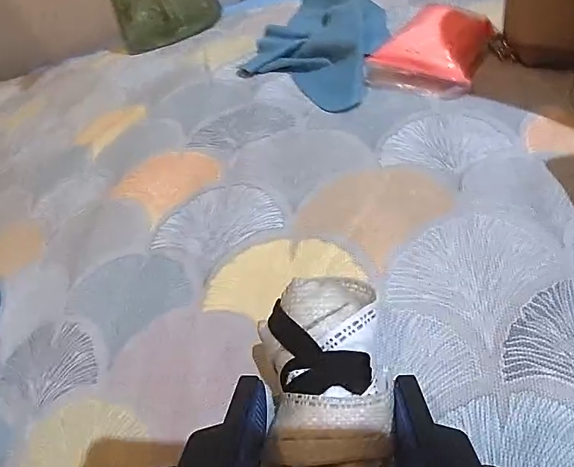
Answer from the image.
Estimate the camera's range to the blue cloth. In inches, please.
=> That's 9.8 inches.
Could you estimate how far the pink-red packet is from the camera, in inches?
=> The depth is 8.4 inches.
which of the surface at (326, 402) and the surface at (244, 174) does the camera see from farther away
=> That would be the surface at (244, 174).
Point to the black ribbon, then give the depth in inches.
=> (317, 359), 4.2 inches
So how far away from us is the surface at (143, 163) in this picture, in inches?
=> I'd say 9.4 inches.
